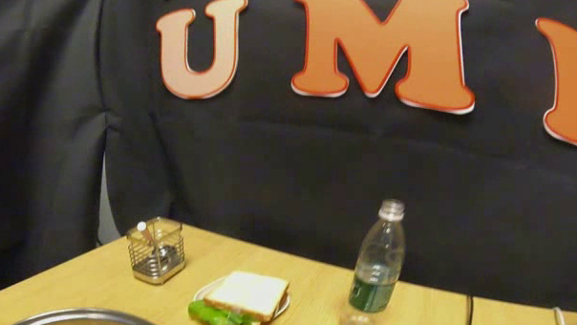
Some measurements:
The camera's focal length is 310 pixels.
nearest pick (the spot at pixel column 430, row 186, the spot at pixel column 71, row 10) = the spot at pixel column 430, row 186
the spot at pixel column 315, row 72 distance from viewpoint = 594 millimetres
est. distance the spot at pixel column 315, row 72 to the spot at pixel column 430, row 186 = 333 millimetres
